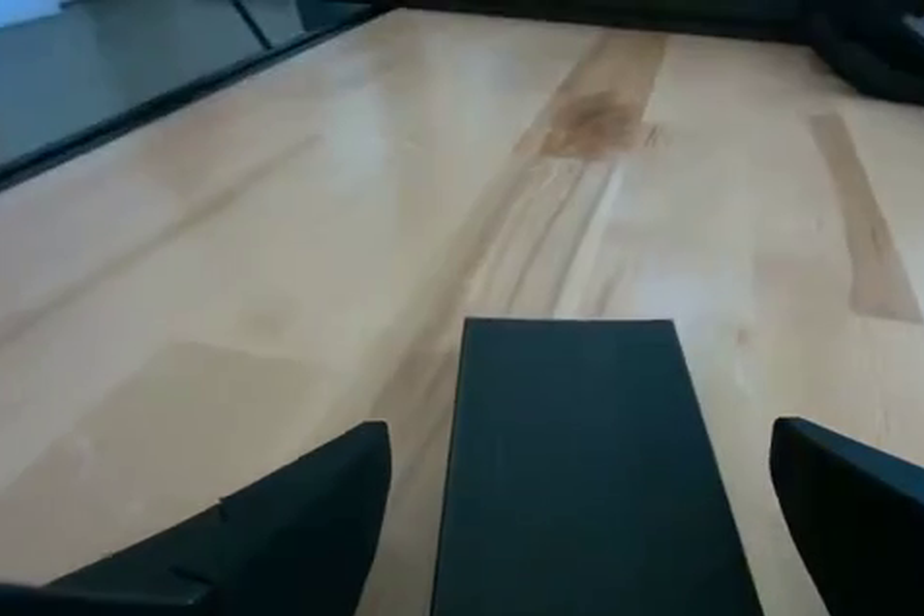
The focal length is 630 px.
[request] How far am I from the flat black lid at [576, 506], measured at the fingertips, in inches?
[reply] 0.5 in
